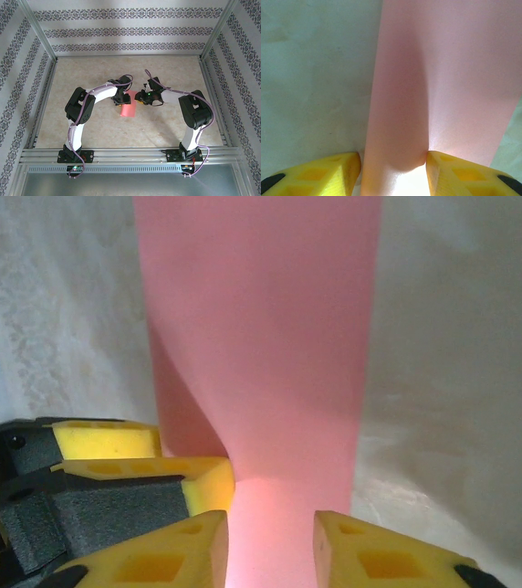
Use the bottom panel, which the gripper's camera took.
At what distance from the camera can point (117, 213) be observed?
177 millimetres

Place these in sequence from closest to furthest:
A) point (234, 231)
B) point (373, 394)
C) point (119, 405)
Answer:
point (373, 394) < point (234, 231) < point (119, 405)

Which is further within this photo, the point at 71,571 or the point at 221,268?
the point at 221,268

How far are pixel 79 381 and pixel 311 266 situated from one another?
23.9 cm

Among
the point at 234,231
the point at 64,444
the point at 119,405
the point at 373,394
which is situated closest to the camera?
the point at 373,394

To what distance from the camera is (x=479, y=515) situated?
0.086 meters

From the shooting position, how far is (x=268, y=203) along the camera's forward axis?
0.360ft

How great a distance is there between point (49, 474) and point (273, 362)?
0.253 feet

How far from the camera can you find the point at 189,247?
143 millimetres

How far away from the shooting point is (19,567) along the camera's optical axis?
0.327 feet

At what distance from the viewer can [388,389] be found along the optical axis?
0.096 m

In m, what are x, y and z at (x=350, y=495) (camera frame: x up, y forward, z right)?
(-0.033, 0.114, 0.029)

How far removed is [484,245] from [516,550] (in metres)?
0.070

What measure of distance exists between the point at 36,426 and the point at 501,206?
171mm

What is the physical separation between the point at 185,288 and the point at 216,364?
3.5cm

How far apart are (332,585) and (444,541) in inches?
1.70

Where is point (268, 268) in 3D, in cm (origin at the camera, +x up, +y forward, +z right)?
(4.0, 11.6, 0.3)

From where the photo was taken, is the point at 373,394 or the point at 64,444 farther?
the point at 64,444

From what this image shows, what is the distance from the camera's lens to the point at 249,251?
12.0 centimetres

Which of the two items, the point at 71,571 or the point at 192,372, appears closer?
the point at 71,571

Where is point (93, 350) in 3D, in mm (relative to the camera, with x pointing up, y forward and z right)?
(28, 246, -114)

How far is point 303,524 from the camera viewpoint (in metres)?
0.133

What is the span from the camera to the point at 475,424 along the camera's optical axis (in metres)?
0.082
